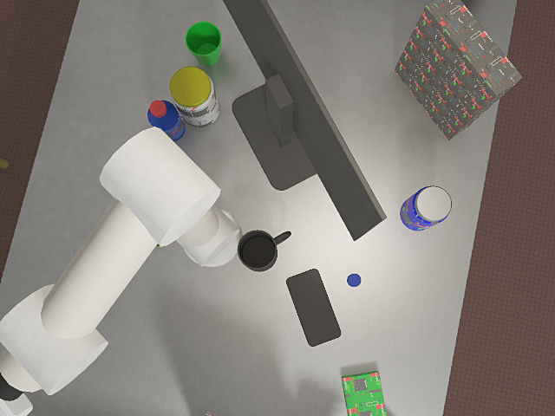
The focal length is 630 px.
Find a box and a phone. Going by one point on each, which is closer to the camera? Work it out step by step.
Box: at (453, 67), depth ≈ 107.7 cm
Phone: at (313, 307), depth ≈ 125.0 cm
Comparison: 107.7 < 125.0
Answer: box
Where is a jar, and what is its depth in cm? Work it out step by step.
Position in the image: (426, 208)
Opposite edges: (417, 191), (433, 225)
Apparent size = √((433 - 417)² + (225 - 191)²) = 38 px
Real size ≈ 6.9 cm
Depth = focal length × real size / apparent size = 630 × 6.9 / 38 = 114.4 cm
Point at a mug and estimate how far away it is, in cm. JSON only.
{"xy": [259, 250], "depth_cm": 127.1}
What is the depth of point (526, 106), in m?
2.135
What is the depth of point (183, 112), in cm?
121.3
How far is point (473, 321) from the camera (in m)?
2.037
